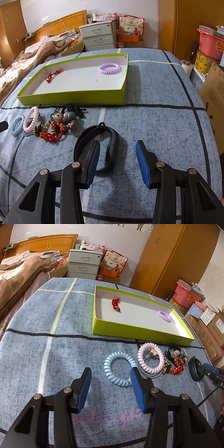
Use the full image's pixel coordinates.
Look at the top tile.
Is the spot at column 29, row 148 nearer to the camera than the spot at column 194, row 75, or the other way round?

the spot at column 29, row 148

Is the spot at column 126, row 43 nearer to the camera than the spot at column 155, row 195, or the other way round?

the spot at column 155, row 195

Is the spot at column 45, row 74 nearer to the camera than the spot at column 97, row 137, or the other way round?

the spot at column 97, row 137

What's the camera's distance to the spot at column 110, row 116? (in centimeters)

16.8 cm

